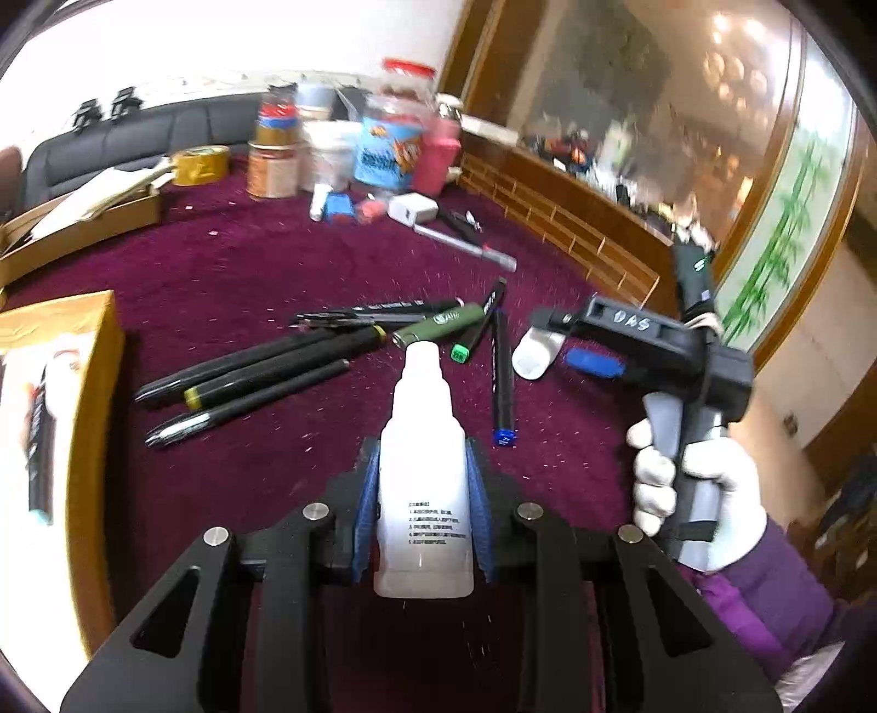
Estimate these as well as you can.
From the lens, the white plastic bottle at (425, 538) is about 8.8 cm away.
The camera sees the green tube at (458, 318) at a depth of 26.6 cm.
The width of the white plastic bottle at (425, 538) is 2.8 cm.
